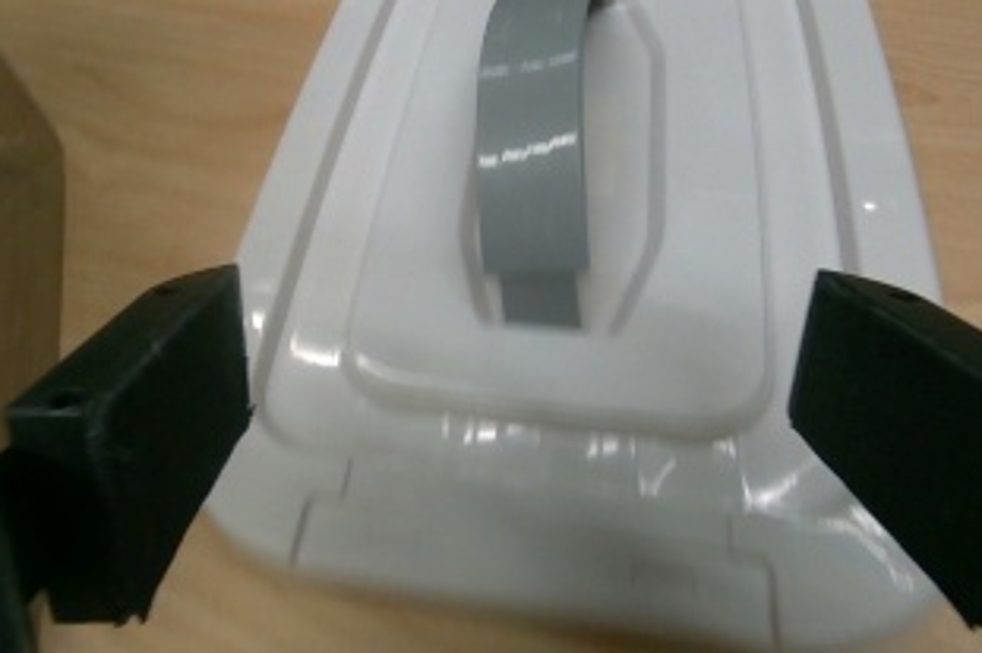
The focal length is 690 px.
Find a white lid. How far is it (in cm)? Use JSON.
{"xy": [566, 471], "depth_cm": 15.2}
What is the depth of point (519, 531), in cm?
14.7
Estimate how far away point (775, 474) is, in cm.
14.5
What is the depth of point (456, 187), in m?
0.201
